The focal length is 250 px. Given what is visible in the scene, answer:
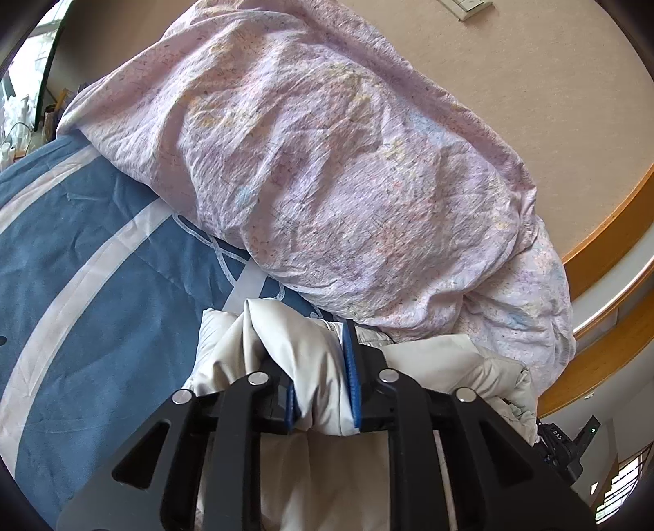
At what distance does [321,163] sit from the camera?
212 millimetres

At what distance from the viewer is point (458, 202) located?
0.836 ft

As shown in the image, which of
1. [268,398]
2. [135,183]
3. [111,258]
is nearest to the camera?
[268,398]

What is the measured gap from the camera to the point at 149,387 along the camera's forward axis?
136mm

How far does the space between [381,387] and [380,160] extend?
0.688 ft

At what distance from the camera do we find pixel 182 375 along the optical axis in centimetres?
16.1

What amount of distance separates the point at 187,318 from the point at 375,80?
1.005 ft

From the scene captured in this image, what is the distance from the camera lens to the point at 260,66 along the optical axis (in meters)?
0.181

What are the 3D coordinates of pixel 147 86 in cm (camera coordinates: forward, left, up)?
(16.5, 19.3, 19.4)

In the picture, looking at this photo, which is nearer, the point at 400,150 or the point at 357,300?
the point at 400,150

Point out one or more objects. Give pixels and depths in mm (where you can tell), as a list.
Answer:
- beige wall (531,82)
- big crumpled pink quilt (327,163): 214 mm
- cream puffy jacket (311,355): 87 mm

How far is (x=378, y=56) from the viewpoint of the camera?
20.2 centimetres

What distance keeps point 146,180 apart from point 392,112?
0.259 metres

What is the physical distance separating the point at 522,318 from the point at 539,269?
9.3cm

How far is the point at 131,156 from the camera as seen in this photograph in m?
0.178

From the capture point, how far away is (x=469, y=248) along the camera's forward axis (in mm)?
277

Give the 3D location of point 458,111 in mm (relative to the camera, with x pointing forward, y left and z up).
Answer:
(224, -156, 181)

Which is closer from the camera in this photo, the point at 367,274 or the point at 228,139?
the point at 228,139
